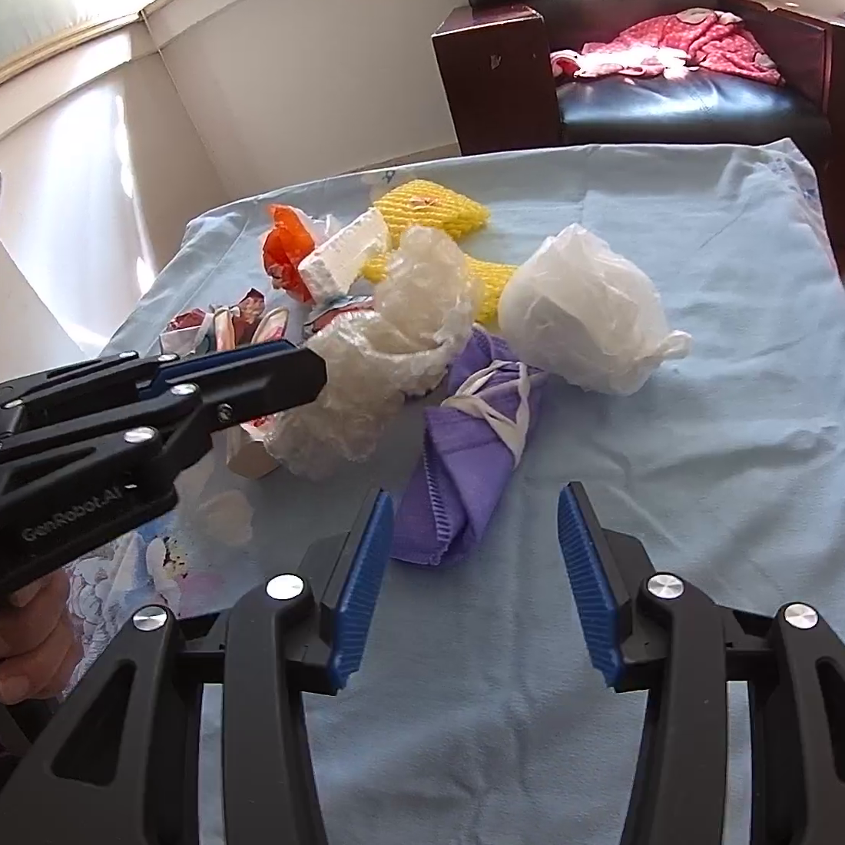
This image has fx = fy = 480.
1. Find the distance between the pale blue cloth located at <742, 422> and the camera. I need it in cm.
16.0 centimetres
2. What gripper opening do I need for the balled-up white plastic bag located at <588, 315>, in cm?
6.2 centimetres
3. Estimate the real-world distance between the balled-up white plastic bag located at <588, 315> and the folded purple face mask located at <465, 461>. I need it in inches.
2.5 inches
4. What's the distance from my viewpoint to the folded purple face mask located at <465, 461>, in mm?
153 millimetres
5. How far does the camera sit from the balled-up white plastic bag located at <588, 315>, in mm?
155 millimetres
